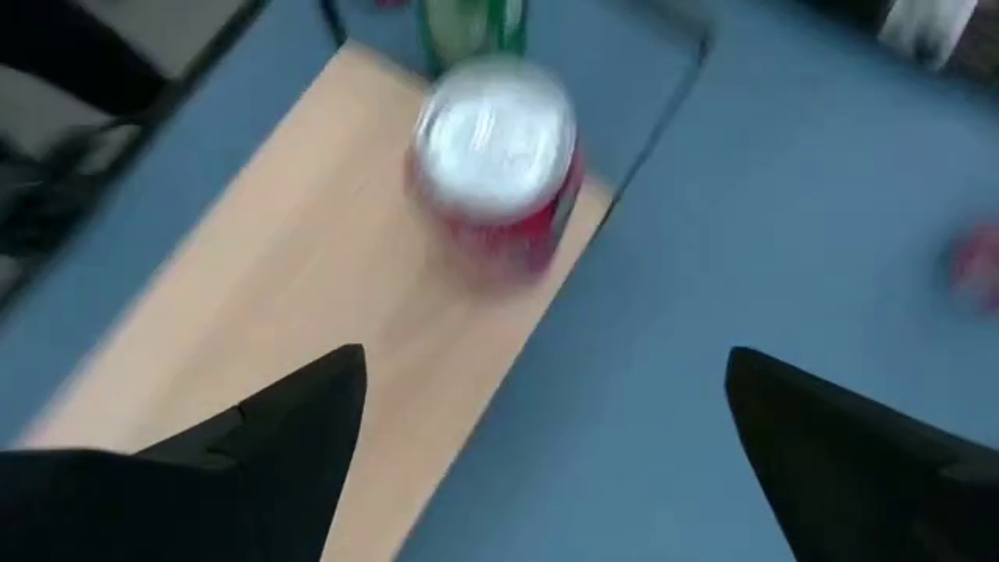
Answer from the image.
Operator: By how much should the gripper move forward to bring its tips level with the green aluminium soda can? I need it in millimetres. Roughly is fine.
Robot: Approximately 205 mm.
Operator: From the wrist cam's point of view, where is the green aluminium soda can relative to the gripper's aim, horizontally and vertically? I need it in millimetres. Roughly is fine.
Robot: Left 28 mm, up 89 mm.
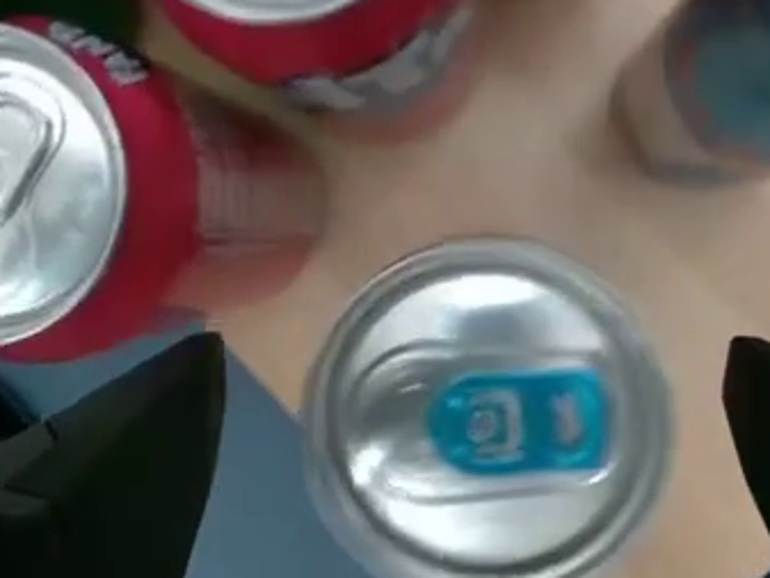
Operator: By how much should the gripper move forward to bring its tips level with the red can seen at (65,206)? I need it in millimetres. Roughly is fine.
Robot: Approximately 22 mm.
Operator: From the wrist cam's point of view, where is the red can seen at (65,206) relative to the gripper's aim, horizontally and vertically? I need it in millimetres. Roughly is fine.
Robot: Left 70 mm, up 18 mm.
